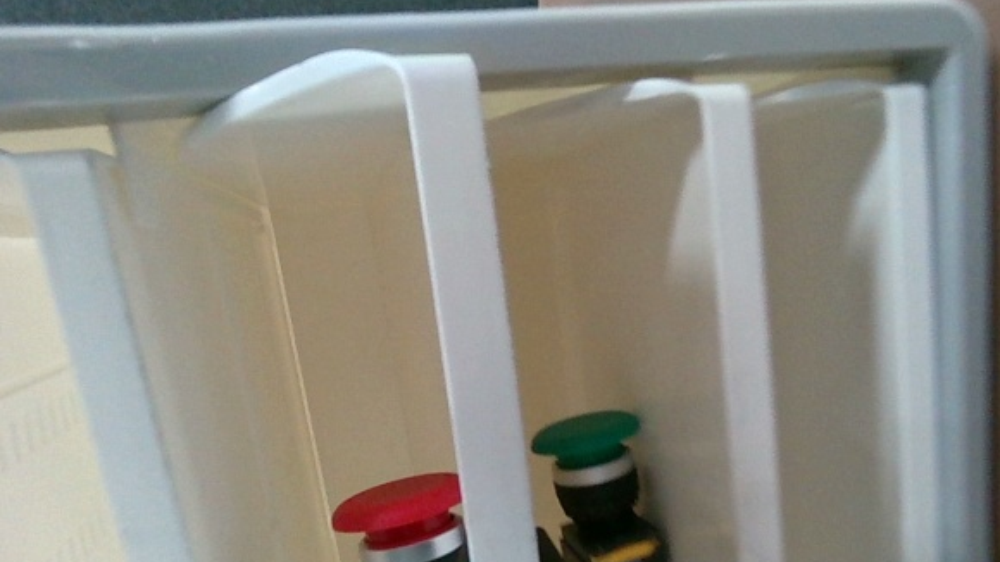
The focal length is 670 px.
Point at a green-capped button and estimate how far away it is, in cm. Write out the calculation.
Location: (580, 442)
Opposite edges: (580, 416), (592, 465)
Apparent size = √((592 - 580)² + (465 - 416)²) = 50 px
Physical size ≈ 1.8 cm
Depth = focal length × physical size / apparent size = 670 × 1.8 / 50 = 24.1 cm
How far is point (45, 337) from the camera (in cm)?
23.7
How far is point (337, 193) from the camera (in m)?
0.32
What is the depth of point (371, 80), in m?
0.12
